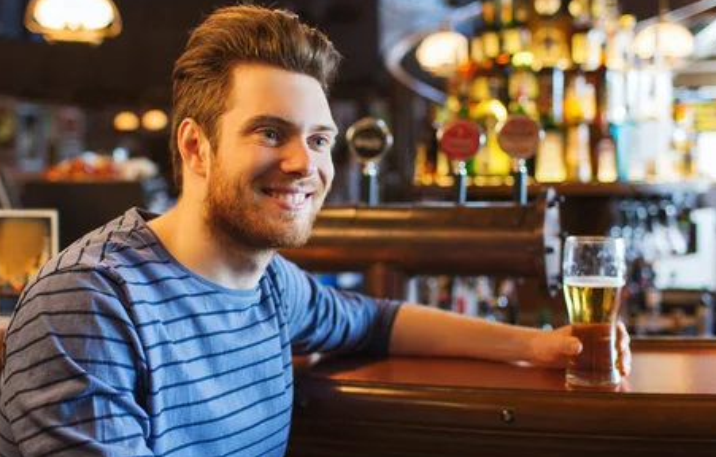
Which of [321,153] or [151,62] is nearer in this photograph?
[321,153]

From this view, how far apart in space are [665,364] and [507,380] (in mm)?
308

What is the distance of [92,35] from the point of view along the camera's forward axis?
430 centimetres

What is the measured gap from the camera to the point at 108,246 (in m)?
1.15

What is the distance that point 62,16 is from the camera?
4.09m

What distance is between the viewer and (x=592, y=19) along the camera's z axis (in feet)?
13.4

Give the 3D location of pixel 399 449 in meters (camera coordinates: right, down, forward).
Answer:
(0.07, 0.35, 1.42)

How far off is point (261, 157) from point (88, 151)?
39.9 feet

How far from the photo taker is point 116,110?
502 inches

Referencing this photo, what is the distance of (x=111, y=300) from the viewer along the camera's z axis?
106 centimetres

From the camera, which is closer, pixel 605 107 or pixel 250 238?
pixel 250 238

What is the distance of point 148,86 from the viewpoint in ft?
35.8

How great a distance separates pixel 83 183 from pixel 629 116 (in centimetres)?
288

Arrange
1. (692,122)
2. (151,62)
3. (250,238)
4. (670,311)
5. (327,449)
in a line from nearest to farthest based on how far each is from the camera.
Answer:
(250,238)
(327,449)
(670,311)
(692,122)
(151,62)

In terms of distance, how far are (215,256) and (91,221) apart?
1360 mm

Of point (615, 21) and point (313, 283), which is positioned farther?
point (615, 21)

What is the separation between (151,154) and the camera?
13.1m

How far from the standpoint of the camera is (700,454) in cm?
129

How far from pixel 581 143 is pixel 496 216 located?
2284 millimetres

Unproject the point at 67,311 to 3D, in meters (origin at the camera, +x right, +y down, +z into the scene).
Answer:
(-0.34, 0.10, 1.04)

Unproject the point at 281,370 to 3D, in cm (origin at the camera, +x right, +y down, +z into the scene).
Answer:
(-12, 21, 133)

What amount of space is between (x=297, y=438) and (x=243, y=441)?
267 mm

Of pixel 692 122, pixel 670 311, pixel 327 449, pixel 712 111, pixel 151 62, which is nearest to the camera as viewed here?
pixel 327 449
